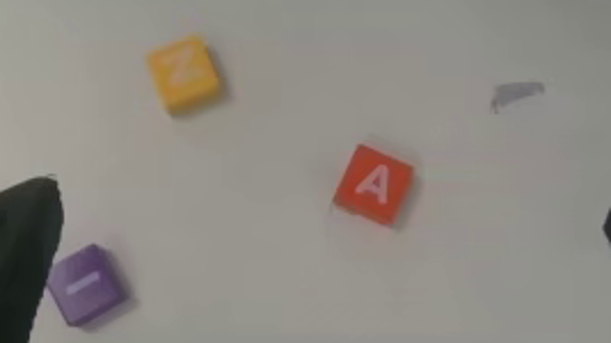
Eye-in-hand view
Does the yellow block located at (181, 69) surpass 40 millimetres in width?

No.

How wide is the purple block located at (85, 289) from the gripper's point of view in mm? Digits only.

31

